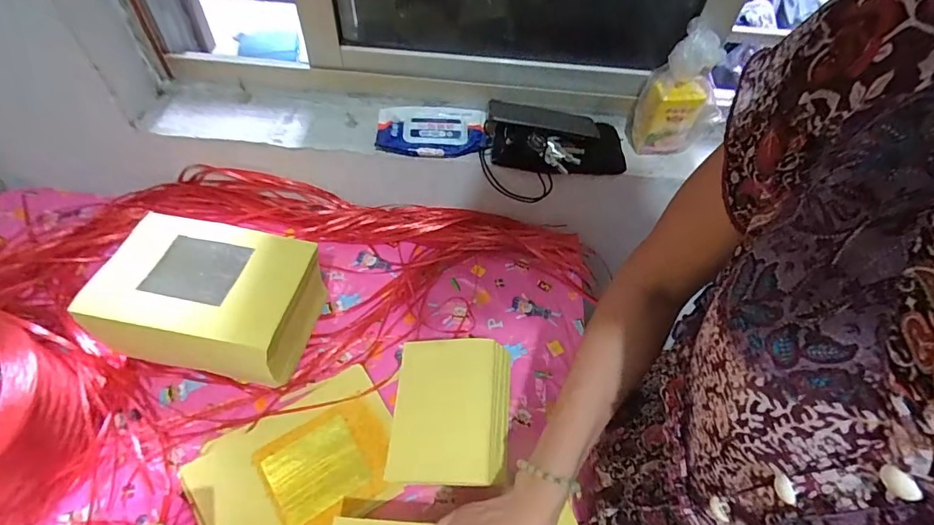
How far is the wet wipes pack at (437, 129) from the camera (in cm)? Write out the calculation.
Edges: (376, 131), (486, 136)
True size ≈ 17.3 cm
Size in pixels = √((486 − 376)² + (136 − 131)²) = 110 px
Focal length ≈ 470 px
Distance from the camera = focal length × true size / size in pixels = 470 × 17.3 / 110 = 73.9 cm
